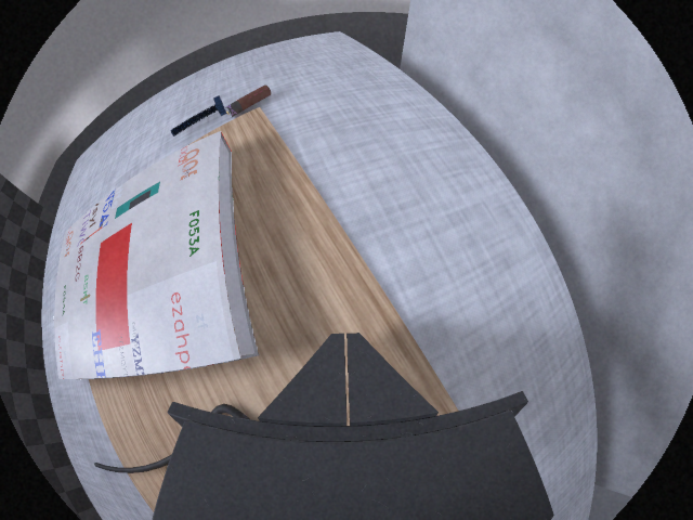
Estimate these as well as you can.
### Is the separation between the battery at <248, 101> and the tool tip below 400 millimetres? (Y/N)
Y.

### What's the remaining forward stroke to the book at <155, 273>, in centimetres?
Something like 1.8 centimetres.

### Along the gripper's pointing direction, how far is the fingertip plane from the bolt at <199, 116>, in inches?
6.0 inches from the fingertips.

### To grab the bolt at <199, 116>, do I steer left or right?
It's left for the bolt at <199, 116>.

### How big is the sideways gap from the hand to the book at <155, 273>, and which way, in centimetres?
About 11.6 centimetres left, I think.

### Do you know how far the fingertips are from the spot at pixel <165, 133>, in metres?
Something like 0.310 metres.

